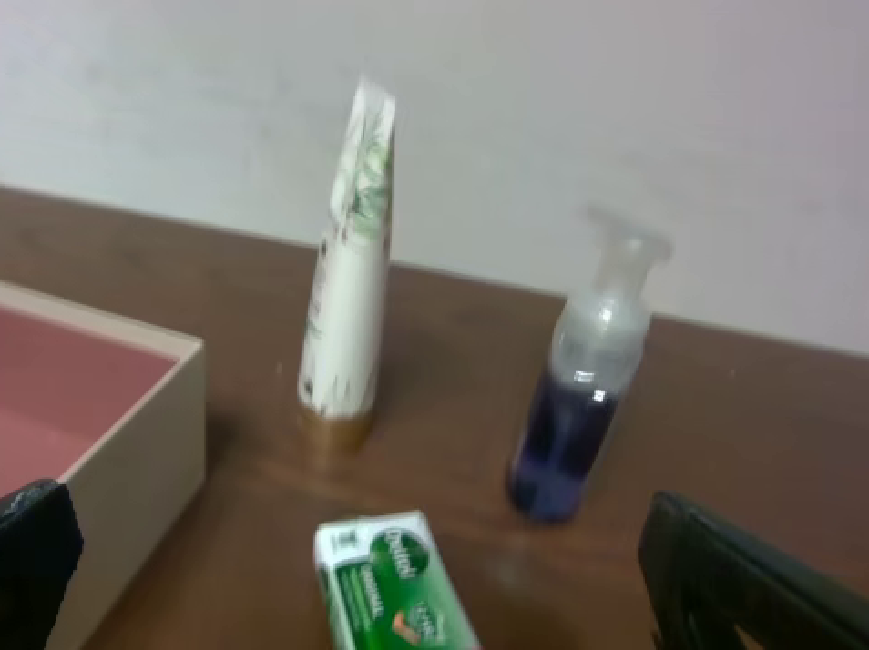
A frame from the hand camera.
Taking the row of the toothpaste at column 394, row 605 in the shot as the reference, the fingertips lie above it.
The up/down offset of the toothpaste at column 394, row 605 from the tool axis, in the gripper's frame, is 138 millimetres down.
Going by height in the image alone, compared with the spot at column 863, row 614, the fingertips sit higher.
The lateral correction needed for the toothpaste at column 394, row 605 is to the right.
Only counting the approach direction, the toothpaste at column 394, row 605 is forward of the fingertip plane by 101 millimetres.
